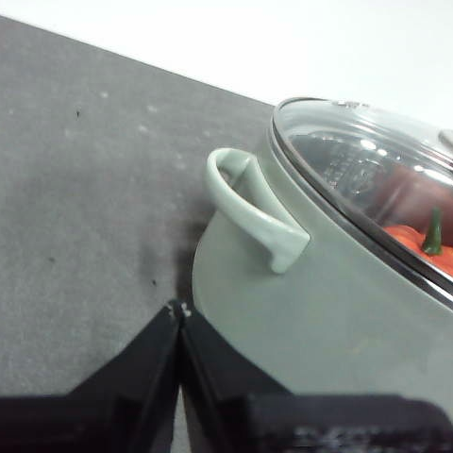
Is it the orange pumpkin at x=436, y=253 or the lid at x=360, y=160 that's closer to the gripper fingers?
orange pumpkin
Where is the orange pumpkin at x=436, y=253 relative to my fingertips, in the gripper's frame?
right 15.6 cm, then down 3.5 cm, then forward 12.5 cm
